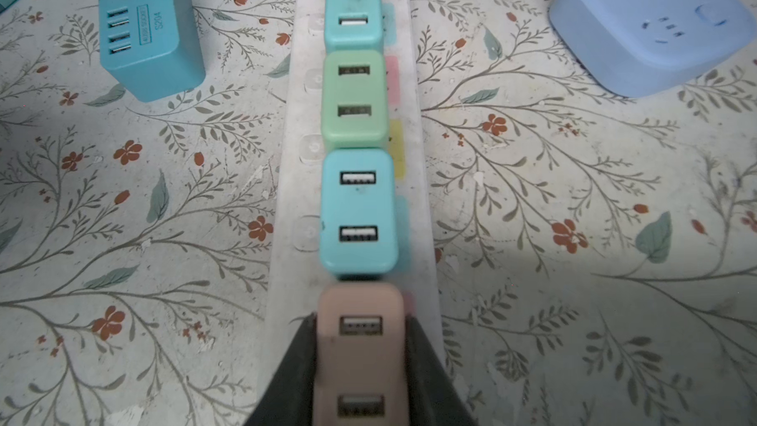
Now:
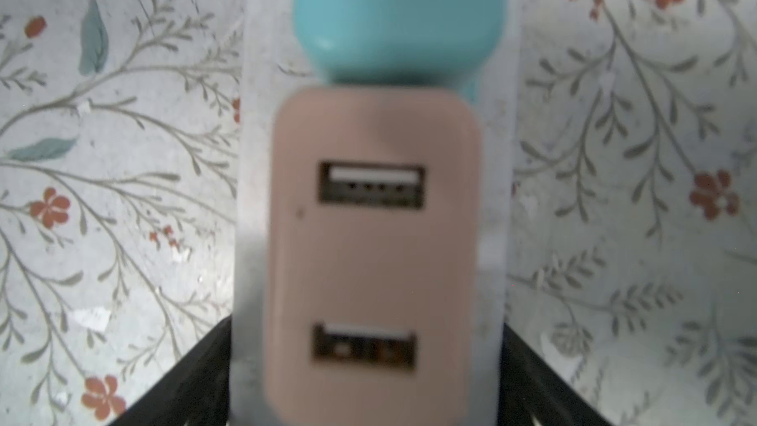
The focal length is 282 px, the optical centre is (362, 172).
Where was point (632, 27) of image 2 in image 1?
[483, 147]
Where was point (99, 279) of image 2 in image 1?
[138, 378]
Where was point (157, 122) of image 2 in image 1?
[196, 246]
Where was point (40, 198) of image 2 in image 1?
[102, 315]
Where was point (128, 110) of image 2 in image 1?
[177, 241]
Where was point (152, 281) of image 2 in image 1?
[181, 372]
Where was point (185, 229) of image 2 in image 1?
[211, 322]
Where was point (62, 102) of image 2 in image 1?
[131, 242]
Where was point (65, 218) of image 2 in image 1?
[119, 329]
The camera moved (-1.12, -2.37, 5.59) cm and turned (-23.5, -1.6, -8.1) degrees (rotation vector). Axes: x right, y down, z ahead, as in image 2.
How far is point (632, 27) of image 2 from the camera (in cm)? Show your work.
Match in image 1: (483, 147)
Lens distortion: small, but non-square pixels can throw off triangulation
Depth ~ 10.6 cm
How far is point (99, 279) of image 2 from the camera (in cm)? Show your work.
Match in image 1: (138, 378)
Lens distortion: small, but non-square pixels can throw off triangulation
Depth ~ 11.2 cm
